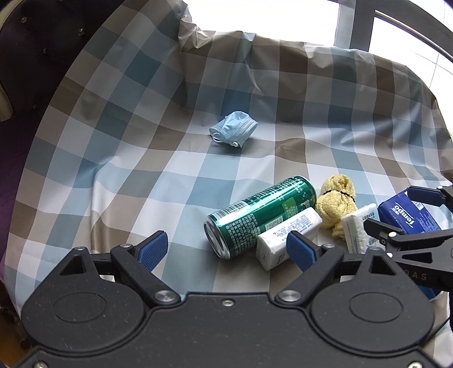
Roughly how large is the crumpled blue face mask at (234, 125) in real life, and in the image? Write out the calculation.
Actual size: about 7.7 cm
Edges: (221, 143), (244, 112)
Size in pixels = sqrt((244 - 221)^2 + (143 - 112)^2) = 39 px
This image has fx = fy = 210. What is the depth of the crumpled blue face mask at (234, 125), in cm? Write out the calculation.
Depth = focal length * actual size / size in pixels = 210 * 7.7 / 39 = 41.5 cm
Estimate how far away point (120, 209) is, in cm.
29.5
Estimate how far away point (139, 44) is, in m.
0.343
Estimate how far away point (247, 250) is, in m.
0.253
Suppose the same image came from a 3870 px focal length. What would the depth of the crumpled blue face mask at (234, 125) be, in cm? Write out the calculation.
Depth = focal length * actual size / size in pixels = 3870 * 7.7 / 39 = 764.1 cm
